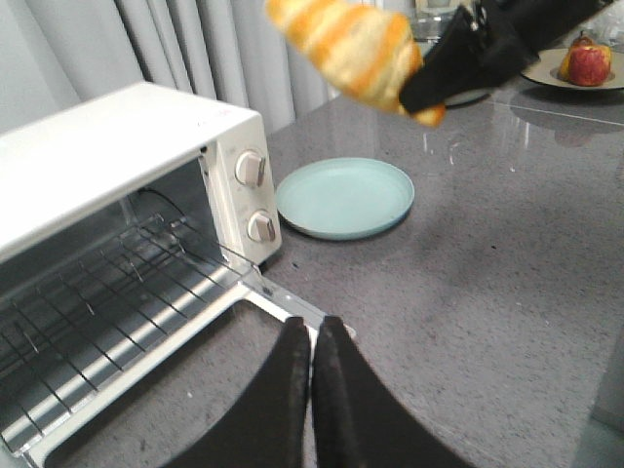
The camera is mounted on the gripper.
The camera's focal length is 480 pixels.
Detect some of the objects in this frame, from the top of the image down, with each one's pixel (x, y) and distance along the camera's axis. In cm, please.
white curtain: [56, 55]; 61.3 cm
light blue plate: [335, 198]; 70.6 cm
white toaster oven: [134, 217]; 61.5 cm

